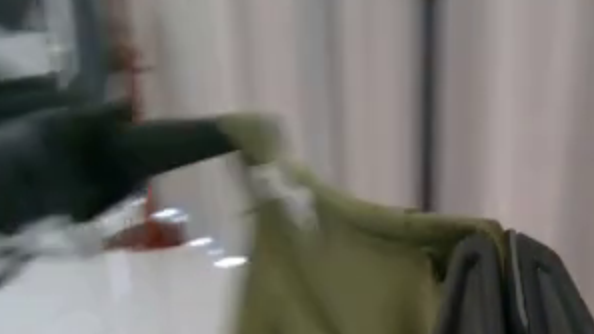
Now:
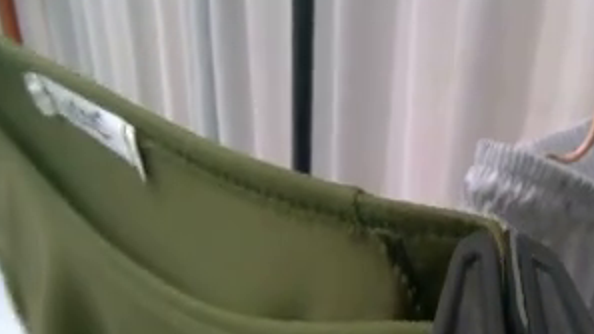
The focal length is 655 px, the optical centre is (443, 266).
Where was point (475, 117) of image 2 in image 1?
[570, 199]
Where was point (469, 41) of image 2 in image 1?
[561, 128]
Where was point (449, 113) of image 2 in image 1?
[544, 197]
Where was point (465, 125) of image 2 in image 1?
[561, 207]
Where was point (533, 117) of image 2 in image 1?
out of view
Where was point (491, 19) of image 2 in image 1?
[582, 107]
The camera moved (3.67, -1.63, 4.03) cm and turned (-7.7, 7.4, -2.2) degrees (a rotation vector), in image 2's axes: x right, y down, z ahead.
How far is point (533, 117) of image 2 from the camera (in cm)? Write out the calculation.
Match in image 1: out of view, so can't triangulate
Depth by eye: about 131.8 cm
